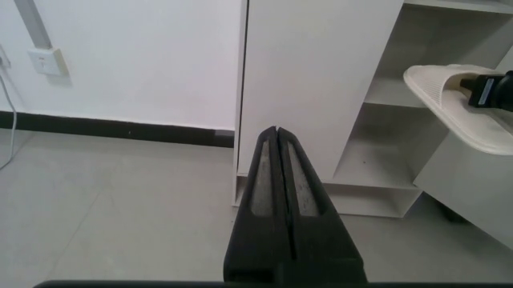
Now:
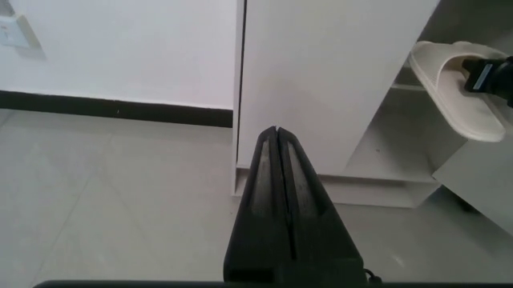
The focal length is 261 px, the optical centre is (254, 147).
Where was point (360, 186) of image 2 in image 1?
[351, 197]
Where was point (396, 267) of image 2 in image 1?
[387, 271]
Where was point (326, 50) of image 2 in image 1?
[310, 69]
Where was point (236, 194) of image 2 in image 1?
[236, 203]
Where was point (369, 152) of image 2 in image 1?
[356, 164]
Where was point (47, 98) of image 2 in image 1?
[67, 120]
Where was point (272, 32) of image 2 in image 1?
[267, 55]
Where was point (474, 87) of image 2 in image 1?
moved
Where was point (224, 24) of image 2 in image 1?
[226, 55]
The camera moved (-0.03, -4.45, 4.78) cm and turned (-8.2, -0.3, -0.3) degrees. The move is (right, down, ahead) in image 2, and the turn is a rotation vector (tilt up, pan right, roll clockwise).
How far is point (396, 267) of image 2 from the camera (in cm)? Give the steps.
Match in image 1: (387, 271)
Lens distortion: small
Corrected for the turn = (387, 271) rotated by (8.2, 0.3, 0.3) degrees = (381, 229)
Parallax in y = 229 − 267 = -38 px
Pixels from centre = 229 − 147 = 82 px
Depth = (focal length × move down − pixels from centre × move ahead) / parallax = (261 × (-4.45) − 82 × 4.78) / (-38) = (-1161.45 − 391.96) / (-38) = -1553.41 / (-38) = 40.9 cm
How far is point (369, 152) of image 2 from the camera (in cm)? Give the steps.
Match in image 1: (356, 164)
Lens distortion: small
Corrected for the turn = (356, 164) rotated by (8.2, 0.3, 0.3) degrees = (358, 127)
Parallax in y = 127 − 152 = -25 px
Pixels from centre = 127 − 147 = -20 px
Depth = (focal length × move down − pixels from centre × move ahead) / parallax = (261 × (-4.45) − (-20) × 4.78) / (-25) = (-1161.45 − (-95.6)) / (-25) = -1065.85 / (-25) = 42.6 cm
